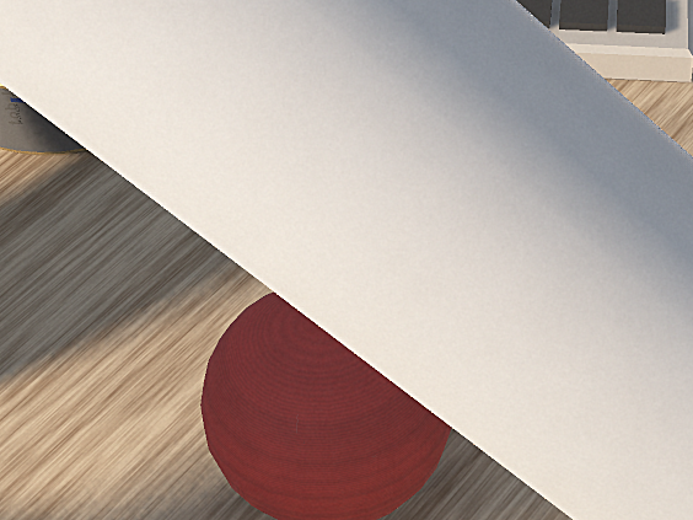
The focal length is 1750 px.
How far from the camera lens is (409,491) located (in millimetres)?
433

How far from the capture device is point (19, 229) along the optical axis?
21.36 inches

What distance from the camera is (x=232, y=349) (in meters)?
0.430

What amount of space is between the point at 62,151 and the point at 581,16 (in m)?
0.176

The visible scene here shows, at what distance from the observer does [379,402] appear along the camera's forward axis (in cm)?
41.7

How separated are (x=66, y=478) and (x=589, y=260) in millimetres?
272

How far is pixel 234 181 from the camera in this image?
8.62 inches

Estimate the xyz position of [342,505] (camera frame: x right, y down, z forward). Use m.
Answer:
(-0.001, 0.060, 0.424)

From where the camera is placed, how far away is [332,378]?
1.364 feet

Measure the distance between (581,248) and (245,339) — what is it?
0.212 meters

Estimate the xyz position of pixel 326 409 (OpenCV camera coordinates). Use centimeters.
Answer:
(-0.5, 3.5, 41.4)

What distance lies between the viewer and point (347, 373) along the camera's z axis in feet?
1.367

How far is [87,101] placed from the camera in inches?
8.56

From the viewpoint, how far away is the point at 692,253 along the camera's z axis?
23.3 centimetres

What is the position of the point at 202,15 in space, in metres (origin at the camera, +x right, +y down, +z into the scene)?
(-0.017, -0.029, 0.208)
